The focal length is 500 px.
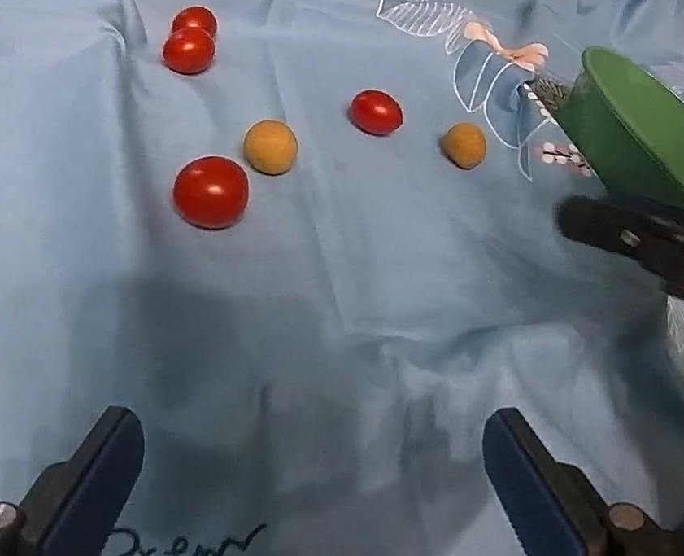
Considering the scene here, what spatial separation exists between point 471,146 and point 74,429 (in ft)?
0.825

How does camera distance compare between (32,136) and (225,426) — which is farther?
(32,136)

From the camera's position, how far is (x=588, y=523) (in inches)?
2.68

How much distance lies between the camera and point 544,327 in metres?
0.197

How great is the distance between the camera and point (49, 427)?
13.7 centimetres

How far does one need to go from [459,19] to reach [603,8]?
1.481 ft

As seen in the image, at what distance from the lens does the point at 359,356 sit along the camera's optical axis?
0.198 m

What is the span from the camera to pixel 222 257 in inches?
7.92

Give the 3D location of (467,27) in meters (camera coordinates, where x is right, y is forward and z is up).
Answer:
(0.104, 0.364, 0.205)

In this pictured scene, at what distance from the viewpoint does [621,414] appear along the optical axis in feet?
0.705

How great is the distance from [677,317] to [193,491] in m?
0.320

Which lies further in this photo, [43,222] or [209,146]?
[209,146]

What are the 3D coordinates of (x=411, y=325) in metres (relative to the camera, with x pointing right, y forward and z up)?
(0.030, 0.215, -0.020)

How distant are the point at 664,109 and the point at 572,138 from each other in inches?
6.57

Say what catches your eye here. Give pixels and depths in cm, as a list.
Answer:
- tan ball-shaped fruit (269, 146): 22.6 cm

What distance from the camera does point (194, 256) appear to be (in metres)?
0.196

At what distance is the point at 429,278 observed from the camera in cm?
23.4

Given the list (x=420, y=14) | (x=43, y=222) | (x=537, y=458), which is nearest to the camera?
(x=537, y=458)
